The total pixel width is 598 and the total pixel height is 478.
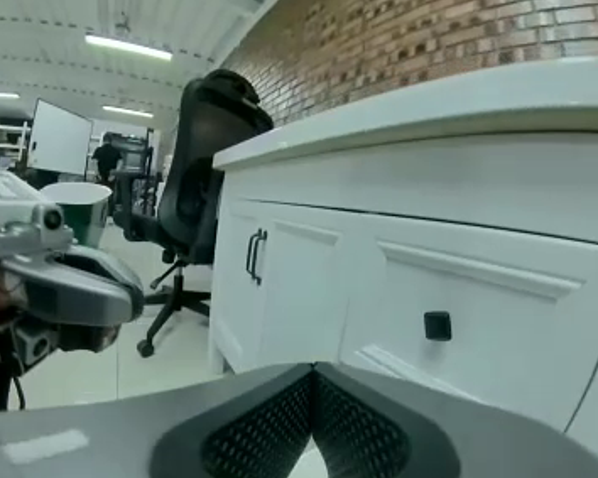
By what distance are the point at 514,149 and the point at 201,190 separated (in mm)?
1022

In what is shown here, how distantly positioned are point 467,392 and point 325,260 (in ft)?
0.87

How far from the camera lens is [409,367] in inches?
10.48

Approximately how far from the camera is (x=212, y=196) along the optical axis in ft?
3.34

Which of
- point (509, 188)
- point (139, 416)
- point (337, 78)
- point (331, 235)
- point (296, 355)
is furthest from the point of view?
point (337, 78)

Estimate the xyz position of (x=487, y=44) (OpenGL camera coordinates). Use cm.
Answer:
(54.1, 57.2, -52.4)

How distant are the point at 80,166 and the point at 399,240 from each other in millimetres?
5438

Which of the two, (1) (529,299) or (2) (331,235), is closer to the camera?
(1) (529,299)

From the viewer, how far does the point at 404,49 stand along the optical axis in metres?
0.77

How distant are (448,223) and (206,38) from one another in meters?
4.07

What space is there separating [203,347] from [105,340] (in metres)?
1.01

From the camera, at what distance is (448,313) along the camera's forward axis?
0.763 ft

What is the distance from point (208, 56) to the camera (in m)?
3.33

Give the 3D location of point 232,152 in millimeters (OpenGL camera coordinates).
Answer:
(-186, 239, -679)

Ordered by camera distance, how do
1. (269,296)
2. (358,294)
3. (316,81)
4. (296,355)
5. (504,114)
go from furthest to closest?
(316,81) → (269,296) → (296,355) → (358,294) → (504,114)

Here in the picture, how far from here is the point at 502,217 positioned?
0.633 feet

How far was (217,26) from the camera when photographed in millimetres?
2627

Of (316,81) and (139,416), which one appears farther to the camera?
(316,81)

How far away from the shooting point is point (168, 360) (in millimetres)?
918

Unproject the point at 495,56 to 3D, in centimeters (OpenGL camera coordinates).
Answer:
(54.8, 52.0, -51.0)

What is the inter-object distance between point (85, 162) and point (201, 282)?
4.18m

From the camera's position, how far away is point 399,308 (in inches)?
11.22

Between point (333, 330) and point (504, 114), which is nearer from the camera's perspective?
point (504, 114)
